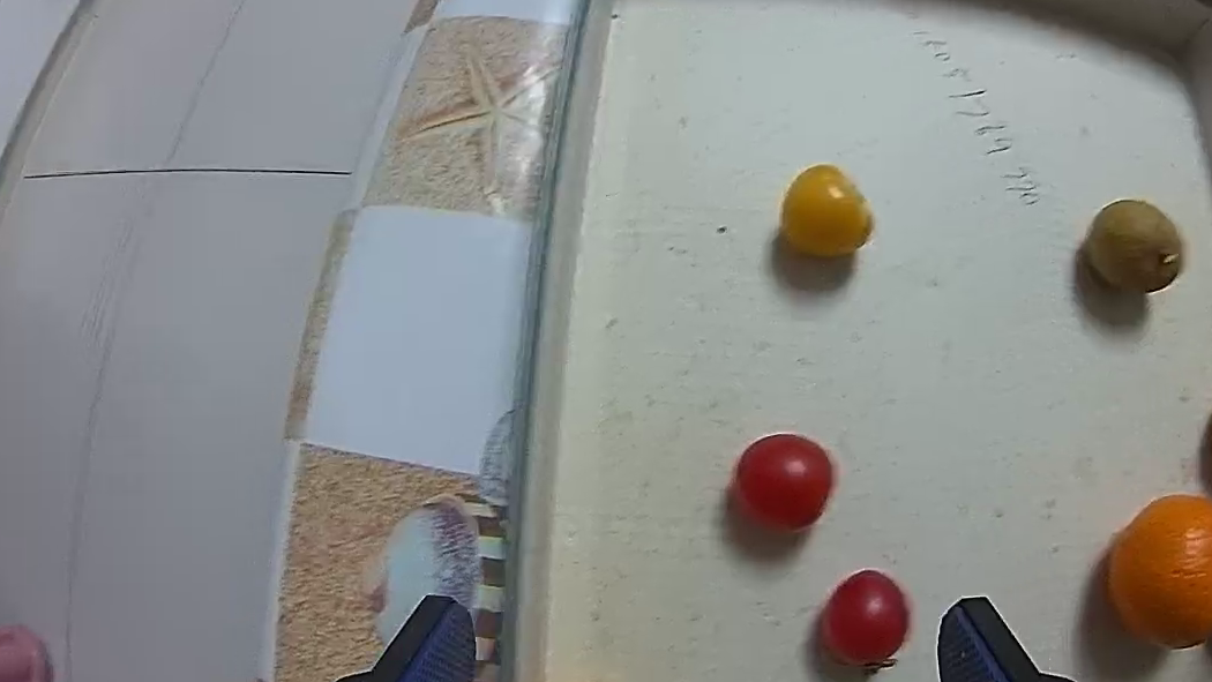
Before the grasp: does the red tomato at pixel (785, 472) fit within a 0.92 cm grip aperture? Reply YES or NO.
NO
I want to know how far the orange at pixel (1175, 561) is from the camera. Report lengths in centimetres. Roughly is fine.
roughly 14 cm
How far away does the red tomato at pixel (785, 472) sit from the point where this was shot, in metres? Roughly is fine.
roughly 0.15 m
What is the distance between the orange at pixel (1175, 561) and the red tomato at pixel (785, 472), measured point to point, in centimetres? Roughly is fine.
roughly 10 cm
